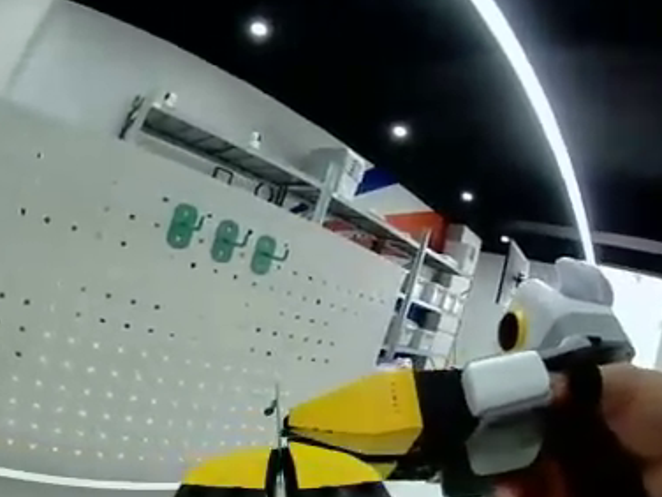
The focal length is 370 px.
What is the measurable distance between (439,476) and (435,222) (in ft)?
17.468

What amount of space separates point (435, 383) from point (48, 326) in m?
0.325

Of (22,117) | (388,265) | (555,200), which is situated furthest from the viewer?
(555,200)

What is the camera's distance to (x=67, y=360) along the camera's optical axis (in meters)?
0.276

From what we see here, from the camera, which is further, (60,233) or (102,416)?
(102,416)

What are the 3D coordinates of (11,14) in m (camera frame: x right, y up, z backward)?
(-1.985, 1.626, -1.379)

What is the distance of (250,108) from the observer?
306.9cm

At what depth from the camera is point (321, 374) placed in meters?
0.505

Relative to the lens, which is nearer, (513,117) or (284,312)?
(284,312)

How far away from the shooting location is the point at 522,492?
0.413 feet

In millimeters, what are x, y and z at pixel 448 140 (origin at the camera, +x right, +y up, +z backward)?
(1273, 1153, -3737)

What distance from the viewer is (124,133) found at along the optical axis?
229.9cm

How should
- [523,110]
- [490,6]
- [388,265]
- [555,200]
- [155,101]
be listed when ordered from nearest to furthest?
[388,265], [490,6], [155,101], [523,110], [555,200]

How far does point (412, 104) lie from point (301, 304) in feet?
10.814

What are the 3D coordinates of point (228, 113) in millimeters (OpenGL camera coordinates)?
(-837, 1152, -2919)

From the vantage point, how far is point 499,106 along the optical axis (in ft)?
9.572

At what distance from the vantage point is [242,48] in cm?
282.9

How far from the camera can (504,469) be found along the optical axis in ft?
0.367

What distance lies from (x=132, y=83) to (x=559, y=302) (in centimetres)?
294.8

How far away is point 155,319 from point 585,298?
362 millimetres

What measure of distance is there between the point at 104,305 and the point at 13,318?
0.306ft

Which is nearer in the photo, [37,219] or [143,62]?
[37,219]

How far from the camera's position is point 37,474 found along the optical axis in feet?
0.807
